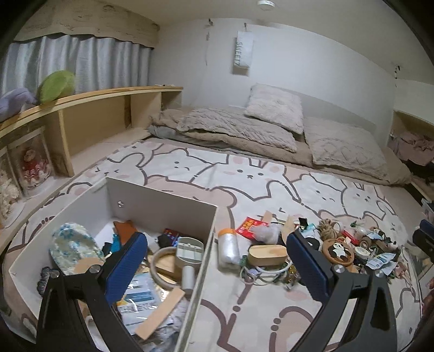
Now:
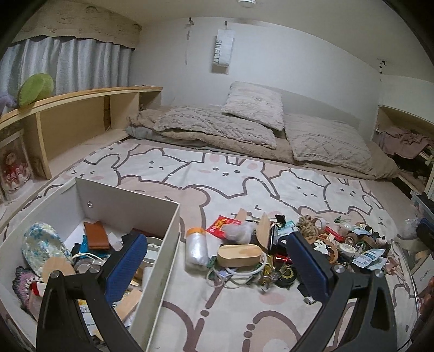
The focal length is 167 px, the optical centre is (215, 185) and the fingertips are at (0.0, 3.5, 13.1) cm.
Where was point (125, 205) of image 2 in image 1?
[160, 206]
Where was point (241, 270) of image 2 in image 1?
[269, 269]
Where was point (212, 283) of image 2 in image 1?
[243, 281]
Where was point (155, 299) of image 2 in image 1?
[195, 297]
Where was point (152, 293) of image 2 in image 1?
[193, 291]
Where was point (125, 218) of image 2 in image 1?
[158, 218]
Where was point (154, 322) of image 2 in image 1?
[193, 319]
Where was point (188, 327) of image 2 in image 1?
[221, 322]
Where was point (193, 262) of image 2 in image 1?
[226, 261]
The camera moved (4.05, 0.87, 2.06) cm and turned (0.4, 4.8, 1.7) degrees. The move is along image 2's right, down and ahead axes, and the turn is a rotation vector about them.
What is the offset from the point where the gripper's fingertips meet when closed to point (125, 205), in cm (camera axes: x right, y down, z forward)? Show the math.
Same point in image 1: (160, 206)
Lens distortion: too large to triangulate
Estimated depth: about 29.0 cm
Right of the camera: about -17.5 cm
Down from the camera: about 3.8 cm
Offset = (right, down, depth) - fingertips = (-17.5, 3.8, 29.0) - (0.0, 3.5, 13.1) = (-17.5, 0.3, 15.9) cm
Between the fingers? no
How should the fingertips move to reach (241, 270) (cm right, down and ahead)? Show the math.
Same point in image 1: (269, 269)
Lens distortion: too large to triangulate
Estimated depth: about 28.7 cm
Right of the camera: about 5.1 cm
Down from the camera: about 16.4 cm
Offset = (right, down, depth) - fingertips = (5.1, 16.4, 28.7) - (0.0, 3.5, 13.1) = (5.1, 12.9, 15.6) cm
Between the fingers? no
